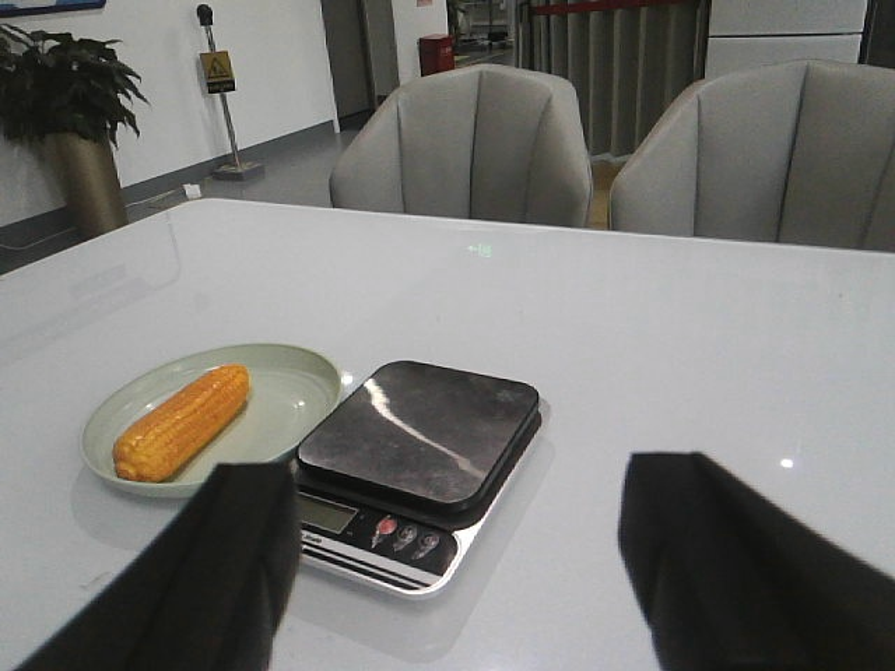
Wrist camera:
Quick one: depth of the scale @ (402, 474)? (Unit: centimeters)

43.7 centimeters

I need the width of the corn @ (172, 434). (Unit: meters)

0.043 meters

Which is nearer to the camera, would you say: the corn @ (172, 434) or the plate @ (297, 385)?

the corn

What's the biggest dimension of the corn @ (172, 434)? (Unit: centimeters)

12.8 centimeters

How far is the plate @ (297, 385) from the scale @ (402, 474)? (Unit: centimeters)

19.6 centimeters

